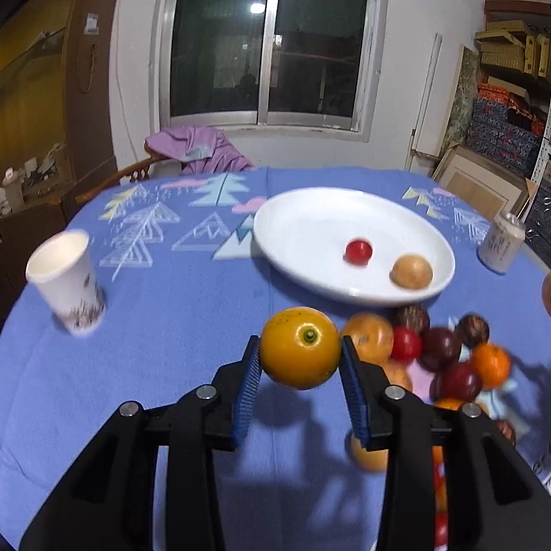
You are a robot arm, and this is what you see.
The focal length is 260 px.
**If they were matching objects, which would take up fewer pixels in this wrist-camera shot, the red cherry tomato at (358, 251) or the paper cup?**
the red cherry tomato

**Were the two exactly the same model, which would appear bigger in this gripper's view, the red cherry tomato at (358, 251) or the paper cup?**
the paper cup

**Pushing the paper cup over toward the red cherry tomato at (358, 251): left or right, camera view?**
right

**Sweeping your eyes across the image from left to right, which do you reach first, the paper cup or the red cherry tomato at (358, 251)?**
the paper cup

